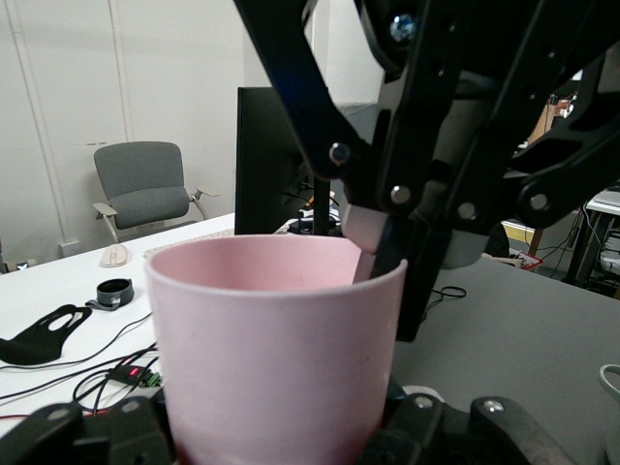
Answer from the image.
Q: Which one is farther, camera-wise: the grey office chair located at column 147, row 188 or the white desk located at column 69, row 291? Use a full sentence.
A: Of the grey office chair located at column 147, row 188 and the white desk located at column 69, row 291, the one sitting further away is the grey office chair.
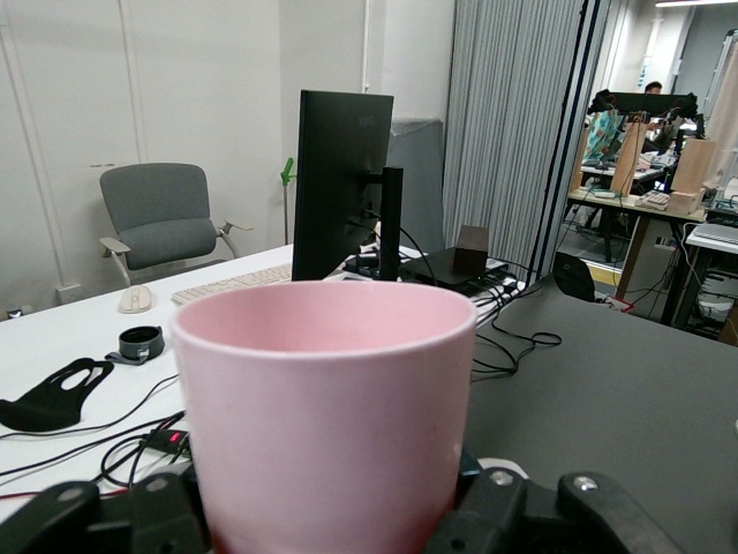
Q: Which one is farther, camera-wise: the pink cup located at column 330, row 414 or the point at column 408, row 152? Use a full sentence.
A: Of the pink cup located at column 330, row 414 and the point at column 408, row 152, the one sitting further away is the point at column 408, row 152.
